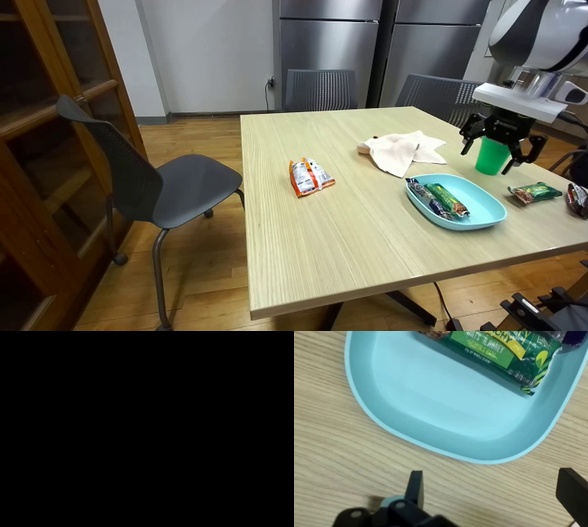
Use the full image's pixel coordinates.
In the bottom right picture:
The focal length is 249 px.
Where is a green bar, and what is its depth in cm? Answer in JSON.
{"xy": [487, 349], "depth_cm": 19.8}
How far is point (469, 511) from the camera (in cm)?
26.4
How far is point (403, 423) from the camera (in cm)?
22.1
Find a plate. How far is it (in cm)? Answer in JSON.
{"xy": [455, 402], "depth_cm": 23.5}
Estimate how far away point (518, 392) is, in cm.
23.9
